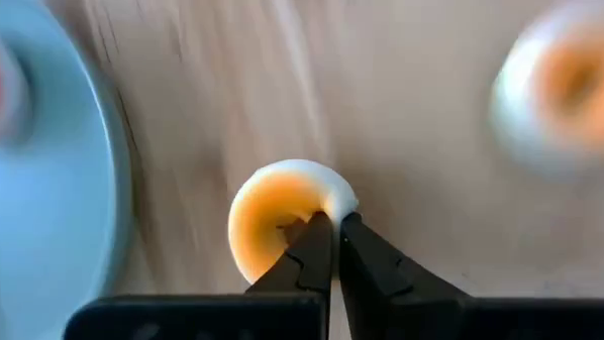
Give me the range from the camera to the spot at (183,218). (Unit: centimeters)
Its depth is about 13.8 centimeters.
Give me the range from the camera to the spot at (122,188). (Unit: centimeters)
Depth: 13.7 centimeters.
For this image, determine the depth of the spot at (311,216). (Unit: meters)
Depth: 0.106 meters.
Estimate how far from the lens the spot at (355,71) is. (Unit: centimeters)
12.9 centimeters or so.
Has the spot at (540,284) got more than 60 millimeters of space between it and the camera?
yes
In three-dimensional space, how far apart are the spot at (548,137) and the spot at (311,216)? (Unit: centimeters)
Roughly 7.9 centimeters.
